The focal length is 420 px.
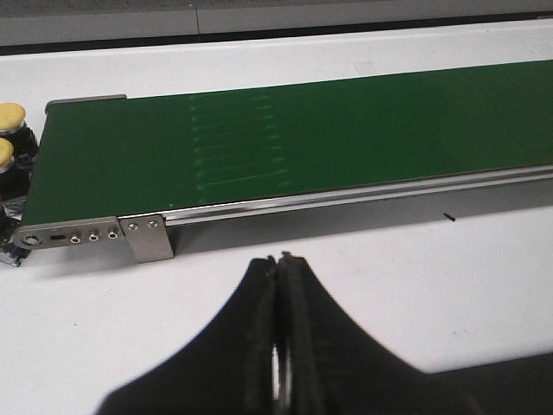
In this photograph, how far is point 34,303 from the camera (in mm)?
369

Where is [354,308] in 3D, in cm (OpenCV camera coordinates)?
(6.8, 10.6, 37.4)

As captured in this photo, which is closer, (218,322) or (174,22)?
(218,322)

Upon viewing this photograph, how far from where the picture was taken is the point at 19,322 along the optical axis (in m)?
0.358

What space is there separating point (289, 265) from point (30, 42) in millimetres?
633

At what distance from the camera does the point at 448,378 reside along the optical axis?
339mm

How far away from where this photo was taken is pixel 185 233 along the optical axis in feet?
1.374

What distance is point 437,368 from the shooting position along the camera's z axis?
346mm

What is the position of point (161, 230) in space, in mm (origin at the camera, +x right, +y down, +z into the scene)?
(-99, 36, 362)

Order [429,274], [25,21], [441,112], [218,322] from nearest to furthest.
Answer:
[218,322] < [429,274] < [441,112] < [25,21]

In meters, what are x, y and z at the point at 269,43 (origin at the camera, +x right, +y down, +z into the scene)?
(-0.012, -0.213, 0.626)

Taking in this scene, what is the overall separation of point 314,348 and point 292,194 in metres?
0.291

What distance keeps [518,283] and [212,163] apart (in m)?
0.301

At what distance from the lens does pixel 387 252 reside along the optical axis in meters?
0.409

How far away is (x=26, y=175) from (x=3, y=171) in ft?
0.107

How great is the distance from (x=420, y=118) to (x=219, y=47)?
32.5 cm

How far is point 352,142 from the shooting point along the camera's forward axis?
404 mm

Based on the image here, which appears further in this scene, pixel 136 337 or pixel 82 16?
pixel 82 16

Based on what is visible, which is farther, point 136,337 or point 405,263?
point 405,263

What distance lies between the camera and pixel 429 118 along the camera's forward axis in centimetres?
42.9

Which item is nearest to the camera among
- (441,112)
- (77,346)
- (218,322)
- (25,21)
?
(218,322)

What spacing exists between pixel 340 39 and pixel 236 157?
34.3 cm

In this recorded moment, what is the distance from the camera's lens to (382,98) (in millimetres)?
446
